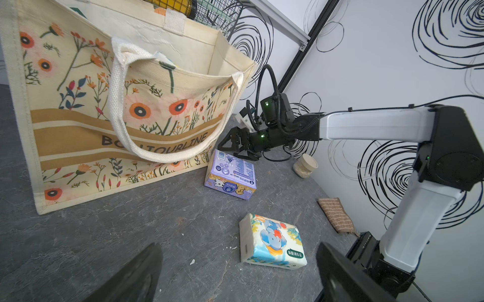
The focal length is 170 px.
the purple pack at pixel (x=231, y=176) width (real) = 0.140 m
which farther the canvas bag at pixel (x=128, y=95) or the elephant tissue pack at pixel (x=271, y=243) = The elephant tissue pack
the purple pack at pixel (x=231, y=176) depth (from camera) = 0.453 m
